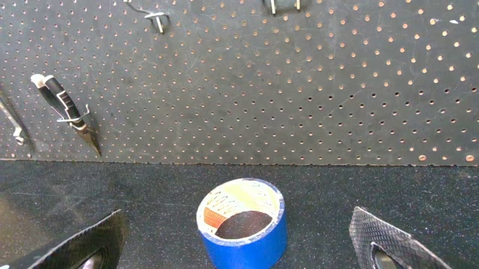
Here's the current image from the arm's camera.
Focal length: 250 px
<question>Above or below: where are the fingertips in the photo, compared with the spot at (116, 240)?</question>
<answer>above</answer>
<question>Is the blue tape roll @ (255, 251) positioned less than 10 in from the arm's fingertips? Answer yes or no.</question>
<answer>yes</answer>
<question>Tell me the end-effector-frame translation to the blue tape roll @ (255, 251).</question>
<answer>0.6 in to the right / 4.8 in down / 2.9 in forward</answer>
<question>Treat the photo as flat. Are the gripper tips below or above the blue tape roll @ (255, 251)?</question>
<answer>above</answer>
